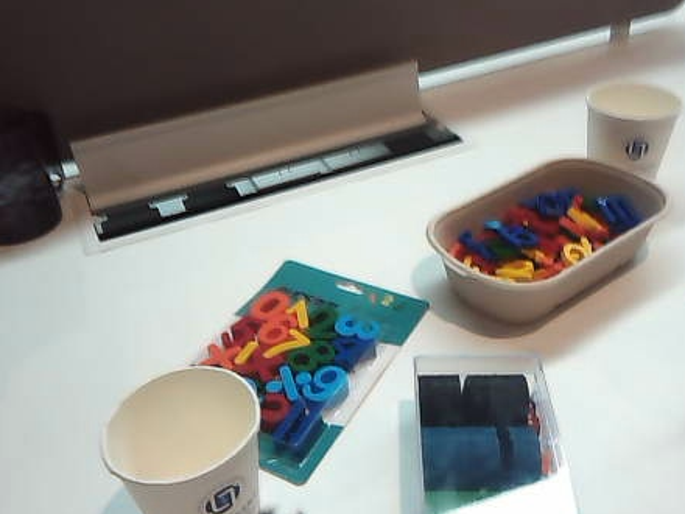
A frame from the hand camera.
Can you tell me which is farther away, point x=603, y=44 or point x=109, y=212? Point x=603, y=44.
What's the depth of point x=623, y=306 in this frame? About 509 mm.
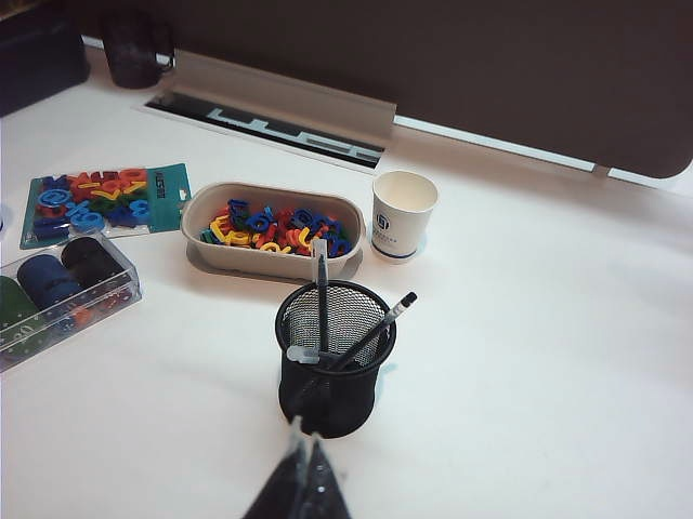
Can you tell me which is farther away, point x=427, y=67 or the beige oval tray at x=272, y=229? Point x=427, y=67.
What's the depth of point x=533, y=330 in this frame? About 512 mm.
